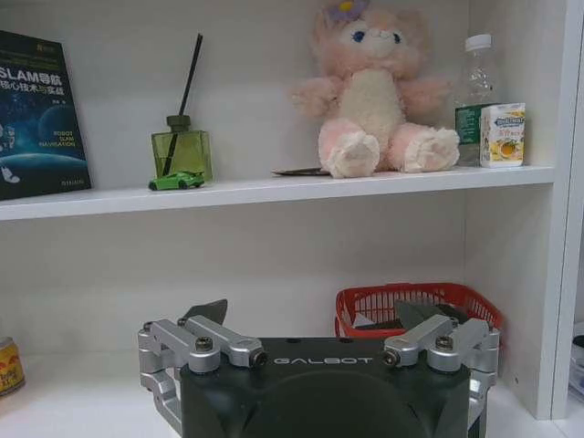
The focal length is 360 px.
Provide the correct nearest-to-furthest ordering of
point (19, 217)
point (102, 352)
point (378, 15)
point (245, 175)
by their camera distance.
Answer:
point (19, 217) < point (378, 15) < point (245, 175) < point (102, 352)

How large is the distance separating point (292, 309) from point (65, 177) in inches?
18.92

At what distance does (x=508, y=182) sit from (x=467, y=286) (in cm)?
31.5

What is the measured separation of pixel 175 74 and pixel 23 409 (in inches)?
24.50

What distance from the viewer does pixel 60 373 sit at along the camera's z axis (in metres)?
0.685

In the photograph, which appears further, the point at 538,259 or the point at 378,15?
the point at 378,15

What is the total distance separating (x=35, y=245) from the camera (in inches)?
28.17

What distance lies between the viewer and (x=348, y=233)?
686 mm

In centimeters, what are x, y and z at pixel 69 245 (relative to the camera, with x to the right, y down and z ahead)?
(-44.8, 4.3, 71.3)

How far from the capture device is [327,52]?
55.3 centimetres

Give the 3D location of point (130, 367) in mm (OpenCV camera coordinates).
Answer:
(-317, 277, 691)

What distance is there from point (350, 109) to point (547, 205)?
0.285 metres

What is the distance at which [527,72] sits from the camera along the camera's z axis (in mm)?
458

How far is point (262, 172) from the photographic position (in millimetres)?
671

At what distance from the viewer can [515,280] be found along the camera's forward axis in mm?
522

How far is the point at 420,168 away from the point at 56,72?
0.624m

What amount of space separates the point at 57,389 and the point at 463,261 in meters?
0.783

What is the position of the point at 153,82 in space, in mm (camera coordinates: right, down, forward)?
(-252, -255, 642)

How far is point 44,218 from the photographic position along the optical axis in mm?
707

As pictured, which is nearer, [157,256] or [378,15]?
[378,15]

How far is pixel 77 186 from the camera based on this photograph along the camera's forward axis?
0.644 meters

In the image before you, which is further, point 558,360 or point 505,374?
point 505,374

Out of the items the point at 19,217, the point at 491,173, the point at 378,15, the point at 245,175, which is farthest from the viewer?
the point at 245,175
